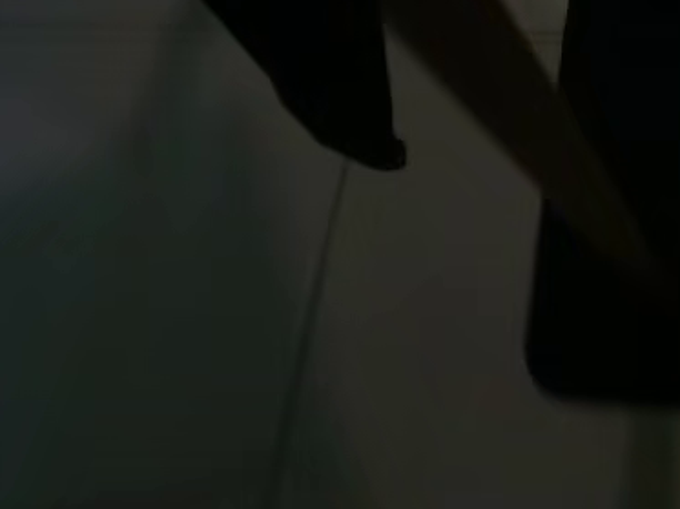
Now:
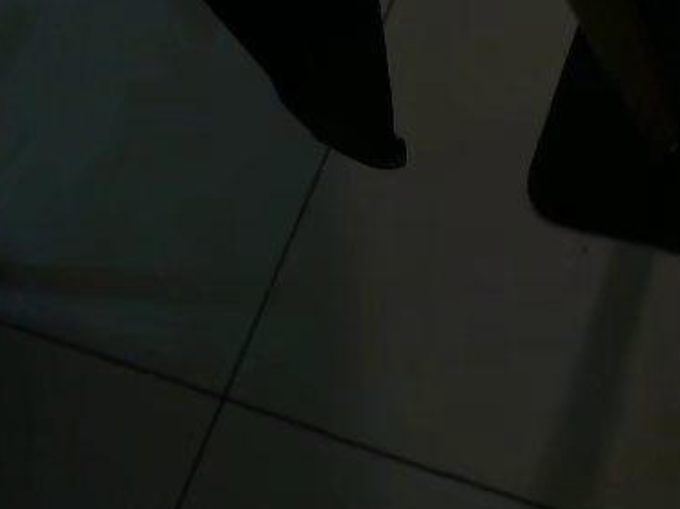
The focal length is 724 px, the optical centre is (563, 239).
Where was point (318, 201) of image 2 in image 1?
[320, 383]
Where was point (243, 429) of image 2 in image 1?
out of view
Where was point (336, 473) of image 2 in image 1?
out of view
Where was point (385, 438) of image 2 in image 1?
out of view
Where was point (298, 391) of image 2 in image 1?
out of view
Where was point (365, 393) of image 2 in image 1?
out of view
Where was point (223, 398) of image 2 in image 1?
out of view
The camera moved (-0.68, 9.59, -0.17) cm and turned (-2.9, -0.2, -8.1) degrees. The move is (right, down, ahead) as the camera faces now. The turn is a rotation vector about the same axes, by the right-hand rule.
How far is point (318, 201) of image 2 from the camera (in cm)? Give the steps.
Match in image 1: (320, 383)
Lens distortion: small
Corrected for the turn = (320, 383) rotated by (2.9, 0.2, 8.1) degrees = (309, 310)
Disparity in y = 310 - 201 = 109 px
Pixels from centre = 310 - 239 = 71 px
Depth = (focal length × move down - pixels from centre × move ahead) / disparity = (724 × 9.59 - 71 × (-0.17)) / 109 = (6943.16 - (-12.07)) / 109 = 6955.23 / 109 = 63.8 cm
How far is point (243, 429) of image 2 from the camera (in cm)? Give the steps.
Match in image 1: out of view, so can't triangulate
Depth ≈ 57.5 cm
